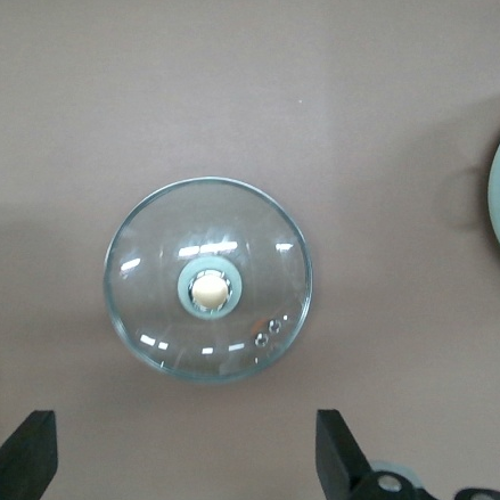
**Question:** Estimate the lid at (207,285)'s real width, not how big it looks in the image.
**Answer:** 238 millimetres

